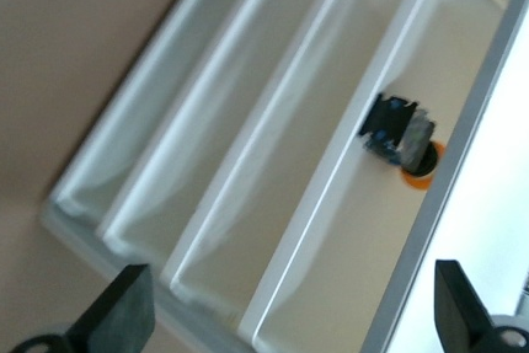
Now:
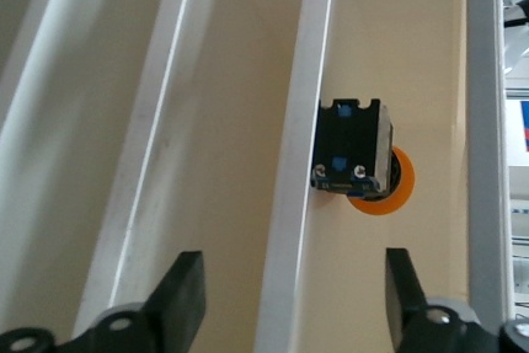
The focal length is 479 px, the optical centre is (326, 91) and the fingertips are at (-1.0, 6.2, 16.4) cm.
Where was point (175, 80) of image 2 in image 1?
[303, 61]
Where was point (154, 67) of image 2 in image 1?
[291, 51]
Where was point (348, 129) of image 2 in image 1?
[393, 116]
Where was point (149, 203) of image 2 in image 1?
[268, 129]
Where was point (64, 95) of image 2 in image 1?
[244, 53]
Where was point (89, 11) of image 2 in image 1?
[271, 4]
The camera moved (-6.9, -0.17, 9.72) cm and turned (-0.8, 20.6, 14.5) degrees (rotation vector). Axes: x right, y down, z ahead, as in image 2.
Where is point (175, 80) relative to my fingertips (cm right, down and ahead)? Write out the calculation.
Match in image 1: (303, 61)
Lens distortion: small
With the camera's turn undone = (303, 61) rotated by (0.8, -20.6, -14.5) degrees = (112, 82)
Shift in x = 112 - 175 = -63 px
Pixels from centre = 112 - 326 = -214 px
Depth = (focal length * move right - pixels from centre * move ahead) / shift = (479 * (-6.9) - (-214) * 9.72) / (-63) = (-3305.1 - (-2080.08)) / (-63) = -1225.02 / (-63) = 19.4 cm
Right of the camera = (x - centre x) * depth / focal length = (175 - 326) * 19.4 / 479 = -6.1 cm
Down from the camera = (y - centre y) * depth / focal length = (80 - 91) * 19.4 / 479 = -0.4 cm
From the fingertips = (right, down, depth) - fingertips = (-6.1, -0.4, 19.4) - (-1.0, 6.2, 16.4) = (-5.1, -6.6, 3.0) cm
Between the fingers? no
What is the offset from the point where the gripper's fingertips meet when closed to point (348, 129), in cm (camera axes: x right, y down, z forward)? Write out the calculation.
Match in image 1: (393, 116)
Lens distortion: small
With the camera's turn undone = (393, 116) rotated by (0.8, -20.6, -14.5) degrees = (224, 114)
Shift in x = 224 - 348 = -124 px
Pixels from centre = 224 - 326 = -102 px
Depth = (focal length * move right - pixels from centre * move ahead) / shift = (479 * (-6.9) - (-102) * 9.72) / (-124) = (-3305.1 - (-991.44)) / (-124) = -2313.66 / (-124) = 18.7 cm
Right of the camera = (x - centre x) * depth / focal length = (348 - 326) * 18.7 / 479 = 0.9 cm
Down from the camera = (y - centre y) * depth / focal length = (129 - 91) * 18.7 / 479 = 1.5 cm
From the fingertips = (right, down, depth) - fingertips = (0.9, 1.5, 18.7) - (-1.0, 6.2, 16.4) = (1.9, -4.7, 2.3) cm
Between the fingers? no
